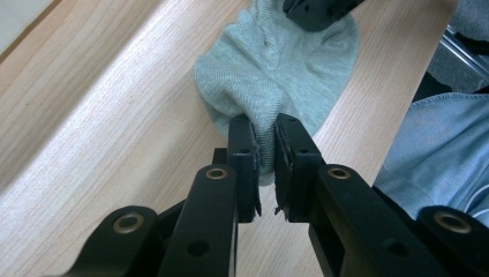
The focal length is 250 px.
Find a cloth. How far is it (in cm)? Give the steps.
Pixel: (273, 69)
Endpoints: (234, 23), (325, 114)
Apparent span = √((325 - 234)² + (114 - 23)²) = 129 px
Physical span ≈ 7.8 cm
Distance = focal length × physical span / apparent span = 250 × 7.8 / 129 = 15.1 cm
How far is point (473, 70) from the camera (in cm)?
90.6
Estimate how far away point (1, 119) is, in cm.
12.6
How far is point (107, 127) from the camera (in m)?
0.136
